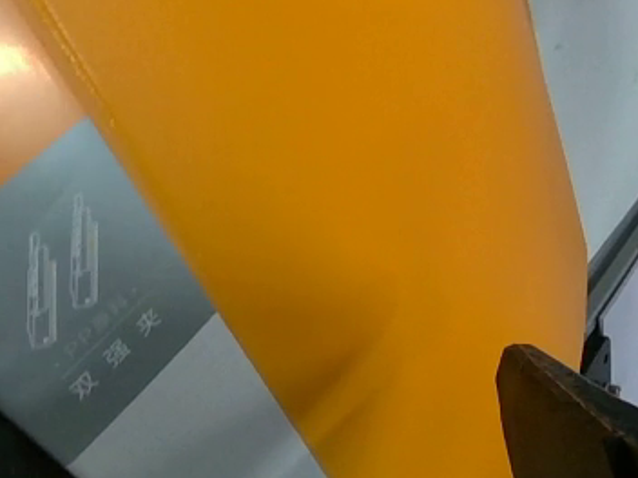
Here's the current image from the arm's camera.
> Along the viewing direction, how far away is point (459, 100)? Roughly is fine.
Relative to the camera, point (459, 100) sits at a depth of 237mm.
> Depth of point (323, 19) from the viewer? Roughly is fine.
Relative to the camera, point (323, 19) sits at a depth of 182mm.
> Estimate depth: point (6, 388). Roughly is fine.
The distance between the lens and point (6, 388) is 99mm.
